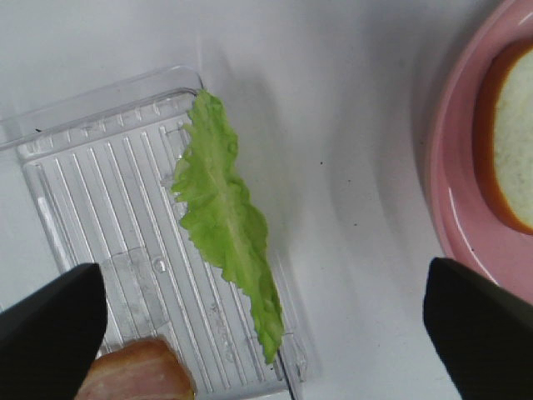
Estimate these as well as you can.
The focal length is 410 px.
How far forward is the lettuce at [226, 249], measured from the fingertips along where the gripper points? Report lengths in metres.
0.093 metres.
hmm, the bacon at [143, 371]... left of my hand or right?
Left.
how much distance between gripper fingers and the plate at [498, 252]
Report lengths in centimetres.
15.8 centimetres.
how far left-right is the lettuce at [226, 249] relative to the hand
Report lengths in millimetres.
19 millimetres left.
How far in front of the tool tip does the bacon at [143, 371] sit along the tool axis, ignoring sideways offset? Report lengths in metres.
0.091 metres.
